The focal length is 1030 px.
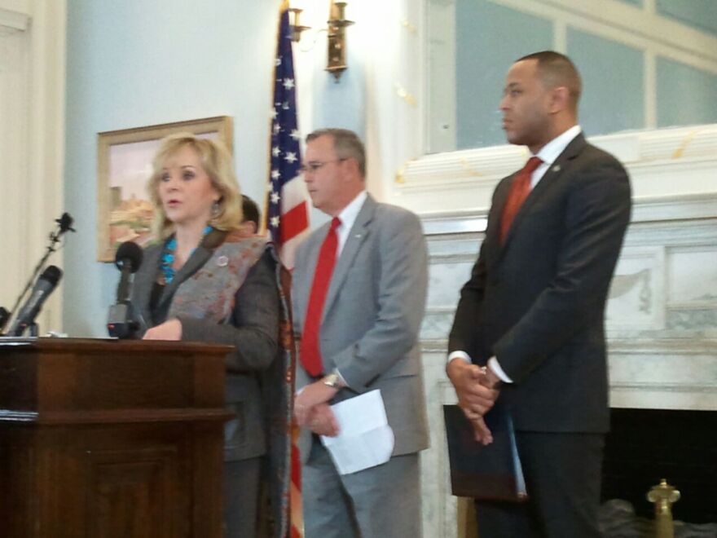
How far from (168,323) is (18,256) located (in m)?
3.23

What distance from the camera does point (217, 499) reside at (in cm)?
215

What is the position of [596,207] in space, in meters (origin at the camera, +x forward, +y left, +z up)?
(2.26, -0.52, 0.13)

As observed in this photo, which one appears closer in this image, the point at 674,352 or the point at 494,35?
the point at 674,352

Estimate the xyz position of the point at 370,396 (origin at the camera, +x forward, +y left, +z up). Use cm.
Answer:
(279, -3, -34)

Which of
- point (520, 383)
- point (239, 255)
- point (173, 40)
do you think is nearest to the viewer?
point (520, 383)

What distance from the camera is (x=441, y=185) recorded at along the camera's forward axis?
13.8 feet

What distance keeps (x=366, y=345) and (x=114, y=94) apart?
10.2 feet

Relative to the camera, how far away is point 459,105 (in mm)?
4332

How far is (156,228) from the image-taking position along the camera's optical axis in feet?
9.49

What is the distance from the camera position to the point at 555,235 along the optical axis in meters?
2.31

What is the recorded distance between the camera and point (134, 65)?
5.32 metres

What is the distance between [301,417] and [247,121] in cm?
235

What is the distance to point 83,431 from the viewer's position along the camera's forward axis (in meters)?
1.93

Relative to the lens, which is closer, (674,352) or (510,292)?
(510,292)

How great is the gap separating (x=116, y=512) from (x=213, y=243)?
97 cm

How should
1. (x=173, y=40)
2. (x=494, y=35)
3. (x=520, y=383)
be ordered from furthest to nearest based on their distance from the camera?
(x=173, y=40)
(x=494, y=35)
(x=520, y=383)

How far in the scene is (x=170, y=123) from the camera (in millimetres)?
5105

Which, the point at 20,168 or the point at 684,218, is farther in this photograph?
the point at 20,168

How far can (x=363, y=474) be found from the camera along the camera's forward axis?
278 cm

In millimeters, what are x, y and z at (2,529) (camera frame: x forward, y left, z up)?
(1906, 657, -480)

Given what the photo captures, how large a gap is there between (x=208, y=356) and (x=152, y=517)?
0.36 meters

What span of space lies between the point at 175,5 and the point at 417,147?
1654 millimetres
